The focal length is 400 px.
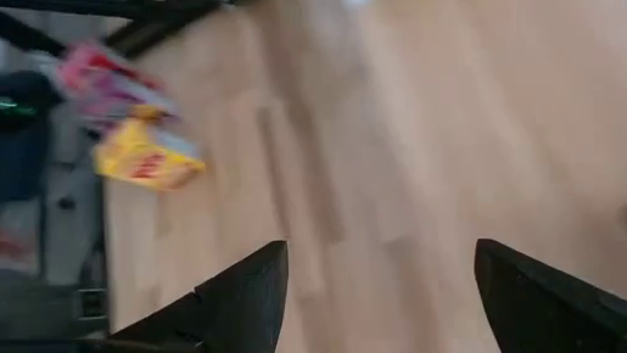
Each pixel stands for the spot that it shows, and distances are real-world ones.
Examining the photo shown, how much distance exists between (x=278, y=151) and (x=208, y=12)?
0.31 metres

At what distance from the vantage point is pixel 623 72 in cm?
25.6

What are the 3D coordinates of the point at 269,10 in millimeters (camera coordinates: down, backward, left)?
(-263, -641, 68)

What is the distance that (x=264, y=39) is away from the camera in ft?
2.06

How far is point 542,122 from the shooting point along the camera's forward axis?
27.4cm

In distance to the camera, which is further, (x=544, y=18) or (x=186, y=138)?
(x=186, y=138)

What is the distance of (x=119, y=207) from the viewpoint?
0.68 metres

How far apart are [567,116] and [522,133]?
32 mm

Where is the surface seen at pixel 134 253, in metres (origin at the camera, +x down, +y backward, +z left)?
(0.121, -0.639, 0.278)

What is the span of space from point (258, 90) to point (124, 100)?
185 millimetres

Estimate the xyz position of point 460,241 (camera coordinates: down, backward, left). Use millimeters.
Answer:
(48, -280, -108)

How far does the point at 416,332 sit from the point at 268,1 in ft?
1.76

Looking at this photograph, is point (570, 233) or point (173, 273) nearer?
point (570, 233)

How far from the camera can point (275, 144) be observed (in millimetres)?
567

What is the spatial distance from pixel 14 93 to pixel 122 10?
1.231ft

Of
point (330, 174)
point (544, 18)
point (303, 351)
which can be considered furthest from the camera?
point (330, 174)

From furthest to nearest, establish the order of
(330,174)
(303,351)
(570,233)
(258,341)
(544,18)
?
(330,174) → (303,351) → (544,18) → (570,233) → (258,341)

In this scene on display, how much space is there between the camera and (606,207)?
24.1 cm

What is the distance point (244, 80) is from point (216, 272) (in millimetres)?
290

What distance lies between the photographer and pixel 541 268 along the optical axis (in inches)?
3.20

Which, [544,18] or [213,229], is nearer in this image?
[544,18]

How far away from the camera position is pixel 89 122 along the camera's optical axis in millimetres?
581

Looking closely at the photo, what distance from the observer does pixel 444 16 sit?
1.092 ft
